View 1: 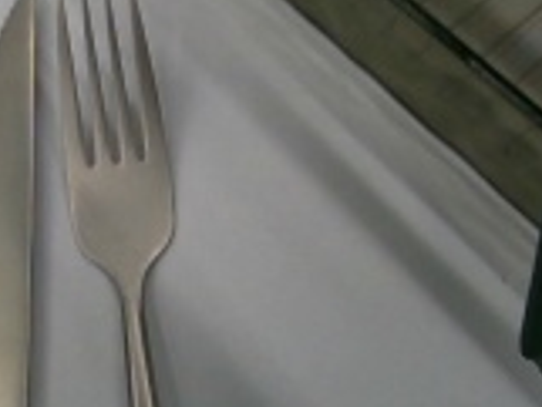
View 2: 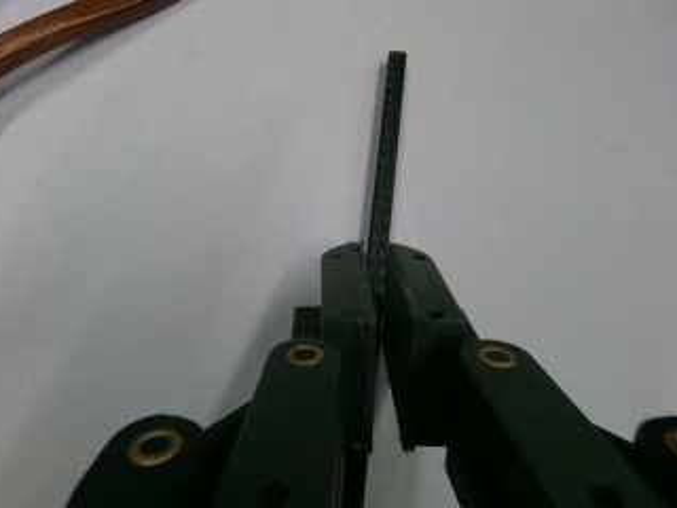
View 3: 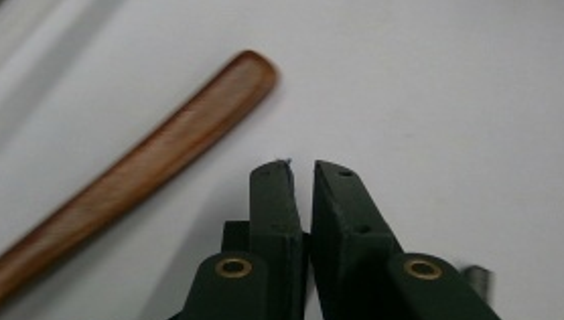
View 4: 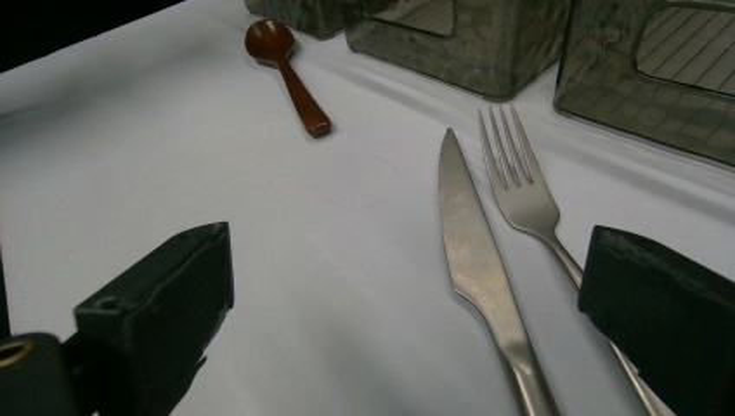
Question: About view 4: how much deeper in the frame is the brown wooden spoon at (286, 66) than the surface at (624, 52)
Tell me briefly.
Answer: The brown wooden spoon at (286, 66) is farther by 114 mm.

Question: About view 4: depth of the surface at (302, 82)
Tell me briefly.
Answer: Roughly 278 mm.

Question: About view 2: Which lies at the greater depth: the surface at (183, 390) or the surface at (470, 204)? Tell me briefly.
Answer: The surface at (470, 204) is farther.

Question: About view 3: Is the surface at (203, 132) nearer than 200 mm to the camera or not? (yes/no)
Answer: Yes.

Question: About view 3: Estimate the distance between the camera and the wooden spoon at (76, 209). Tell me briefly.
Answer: Somewhere near 102 mm.

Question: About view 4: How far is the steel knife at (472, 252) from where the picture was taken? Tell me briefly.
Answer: It's 155 mm away.

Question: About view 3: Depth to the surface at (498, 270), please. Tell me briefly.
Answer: Estimated at 121 mm.

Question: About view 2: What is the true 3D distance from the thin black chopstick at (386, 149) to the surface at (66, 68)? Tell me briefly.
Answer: It's about 98 mm.

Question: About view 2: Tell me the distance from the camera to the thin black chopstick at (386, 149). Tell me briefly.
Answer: Maybe 135 mm.

